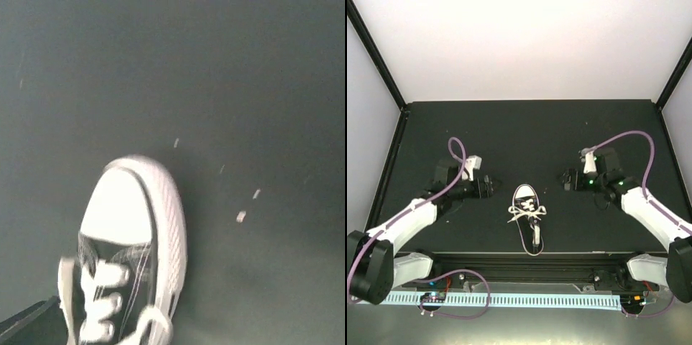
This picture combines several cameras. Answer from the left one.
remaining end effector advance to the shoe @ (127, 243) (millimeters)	97
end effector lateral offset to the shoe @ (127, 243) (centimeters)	left by 5.2
